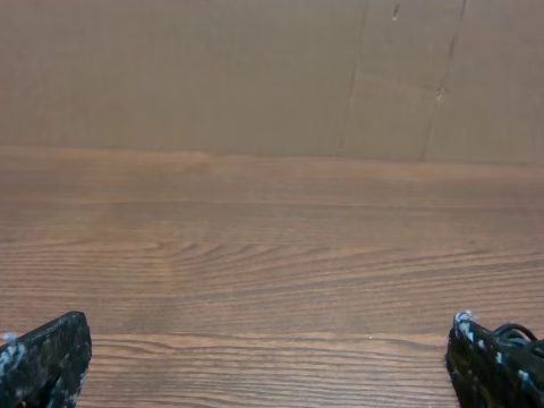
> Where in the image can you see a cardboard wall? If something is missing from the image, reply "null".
273,68
